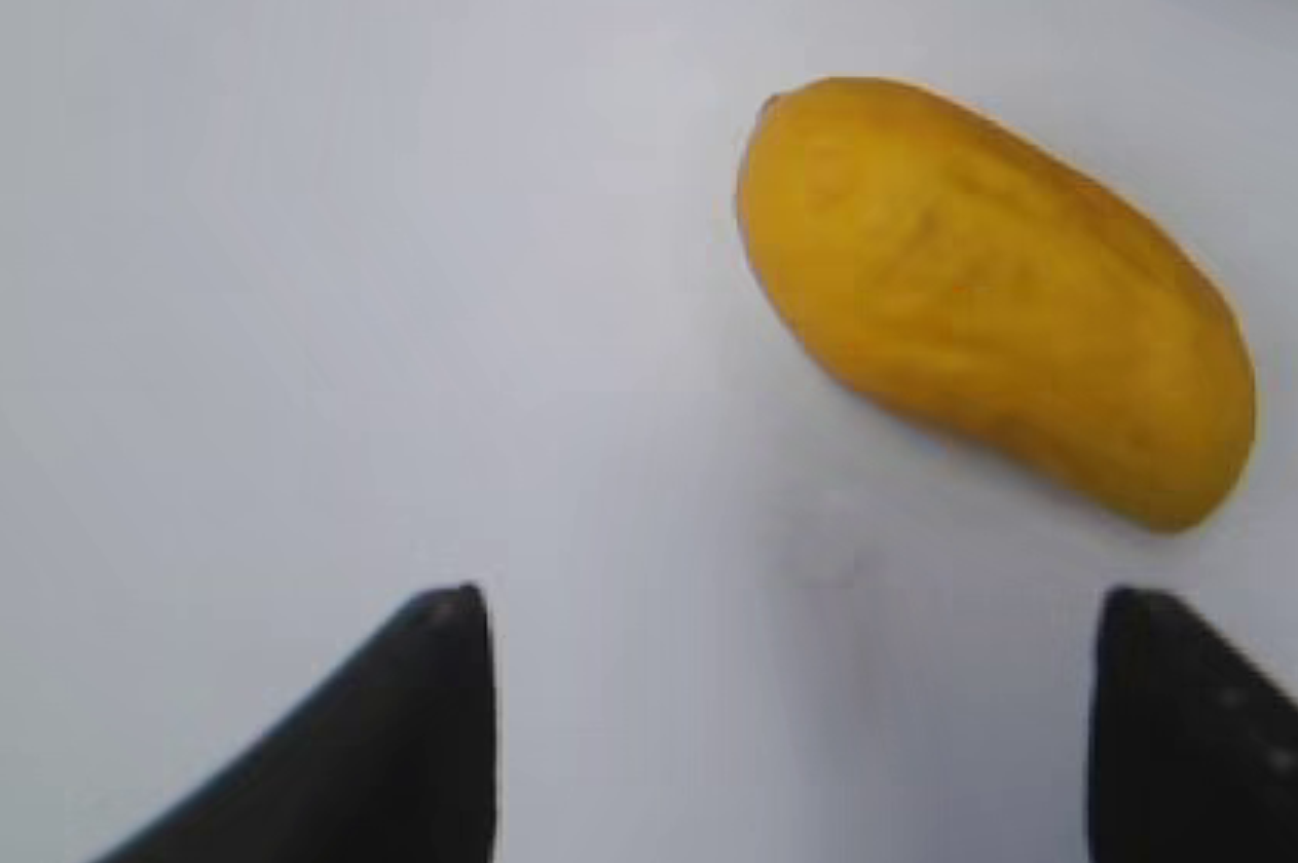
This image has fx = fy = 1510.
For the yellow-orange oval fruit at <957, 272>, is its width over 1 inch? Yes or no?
yes

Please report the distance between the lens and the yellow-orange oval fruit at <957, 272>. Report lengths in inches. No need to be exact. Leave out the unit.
11

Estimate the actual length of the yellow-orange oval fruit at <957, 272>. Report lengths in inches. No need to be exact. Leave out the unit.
4

